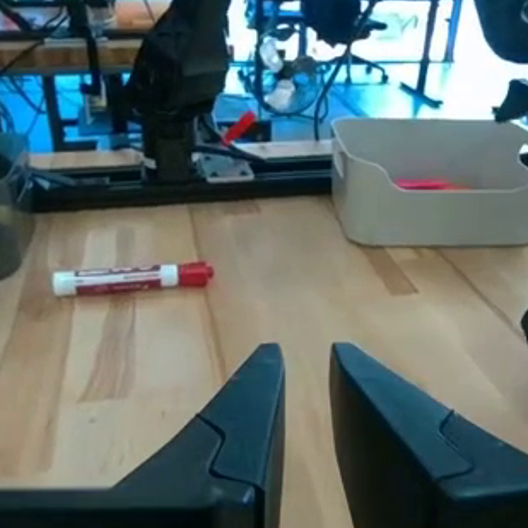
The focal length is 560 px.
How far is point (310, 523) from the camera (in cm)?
26.4
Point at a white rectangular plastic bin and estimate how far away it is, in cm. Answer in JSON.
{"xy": [462, 152], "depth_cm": 60.3}
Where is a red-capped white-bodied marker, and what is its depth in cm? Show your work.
Location: (79, 282)
Opposite edges: (51, 285), (212, 272)
Span in the image = sqrt((212 - 51)^2 + (285 - 272)^2) = 162 px
Actual span: about 12.0 cm
Distance from the camera = focal length * actual span / span in the image = 560 * 12.0 / 162 = 41.5 cm
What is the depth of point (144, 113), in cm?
53.7
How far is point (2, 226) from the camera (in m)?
0.43
